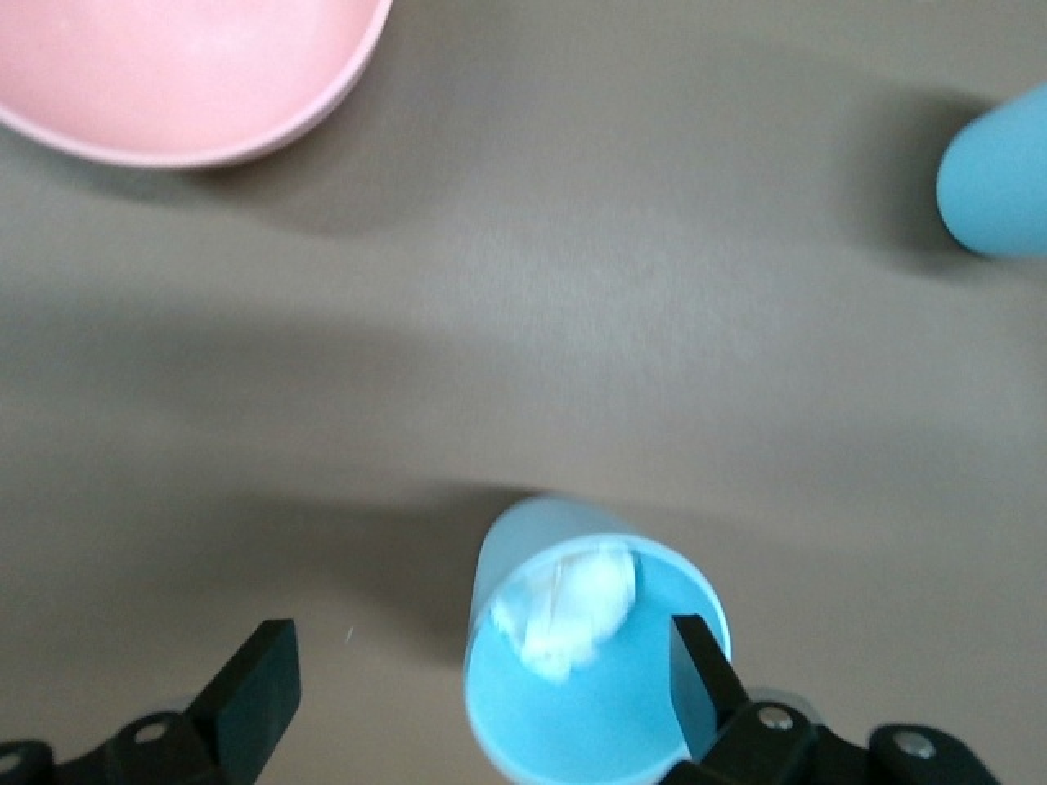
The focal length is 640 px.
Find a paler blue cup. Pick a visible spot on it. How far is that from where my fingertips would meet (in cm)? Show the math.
Where the fingertips would meet: at (485, 625), depth ≈ 16.4 cm
Paler blue cup: at (993, 164), depth ≈ 22.1 cm
Forward = object depth - fingertip depth = 22.1 - 16.4 = 5.7 cm
Right of the fingertips ≈ 17.5 cm
Down from the fingertips ≈ -14.1 cm
Distance = √(forward² + right² + down²) = √(5.7² + 17.5² + (-14.1)²) = 23.2 cm
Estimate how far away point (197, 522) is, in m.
0.224
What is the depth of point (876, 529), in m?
0.264
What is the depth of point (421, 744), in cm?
24.6
